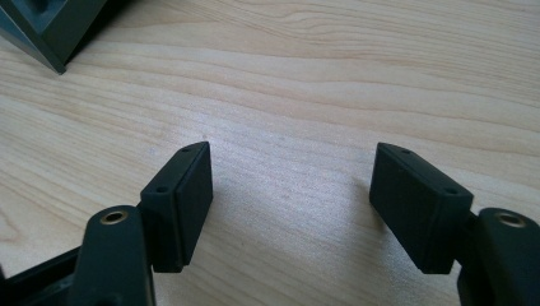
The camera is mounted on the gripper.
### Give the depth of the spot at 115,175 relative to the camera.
That's 0.11 m.

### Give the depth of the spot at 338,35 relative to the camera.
That's 0.15 m.

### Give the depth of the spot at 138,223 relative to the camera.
That's 0.06 m.

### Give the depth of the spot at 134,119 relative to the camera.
That's 0.13 m.

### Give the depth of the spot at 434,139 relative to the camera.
That's 0.12 m.

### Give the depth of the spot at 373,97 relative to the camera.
That's 0.13 m.

